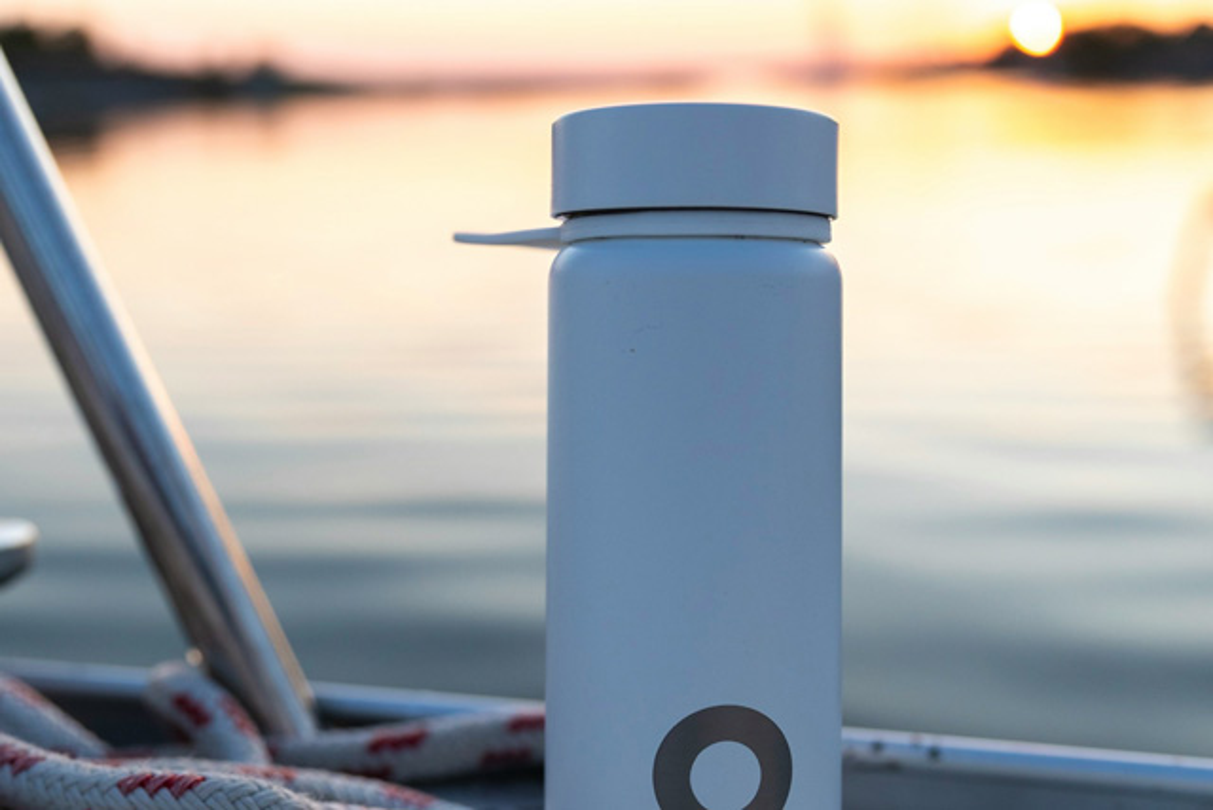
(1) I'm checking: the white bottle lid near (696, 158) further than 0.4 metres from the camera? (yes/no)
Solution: Yes
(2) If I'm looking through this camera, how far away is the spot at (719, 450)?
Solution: 51.4 centimetres.
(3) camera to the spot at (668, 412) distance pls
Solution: Estimated at 51.5 centimetres.
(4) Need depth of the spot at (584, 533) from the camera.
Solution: About 52.8 centimetres.
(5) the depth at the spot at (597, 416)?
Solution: I'd say 52.4 centimetres.
